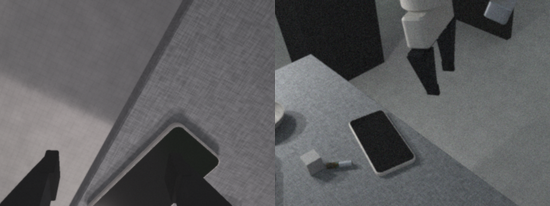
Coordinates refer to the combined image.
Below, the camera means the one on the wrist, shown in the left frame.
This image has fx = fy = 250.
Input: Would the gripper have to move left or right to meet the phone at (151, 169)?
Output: From what I can see, right.
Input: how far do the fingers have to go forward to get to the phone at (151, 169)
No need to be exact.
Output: About 10 cm.
